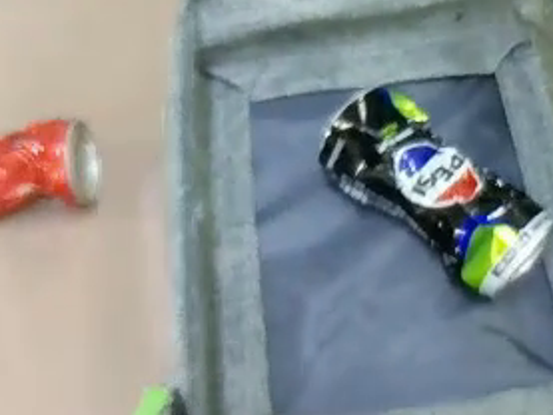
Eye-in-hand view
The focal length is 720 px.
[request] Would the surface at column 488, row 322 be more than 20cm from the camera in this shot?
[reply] Yes
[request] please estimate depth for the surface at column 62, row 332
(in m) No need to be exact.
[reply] 0.41
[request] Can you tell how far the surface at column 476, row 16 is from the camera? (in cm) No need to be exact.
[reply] 43
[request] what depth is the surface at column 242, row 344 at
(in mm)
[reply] 381
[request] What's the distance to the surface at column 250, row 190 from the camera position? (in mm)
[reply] 423
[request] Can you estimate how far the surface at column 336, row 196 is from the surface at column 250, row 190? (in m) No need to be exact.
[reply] 0.05
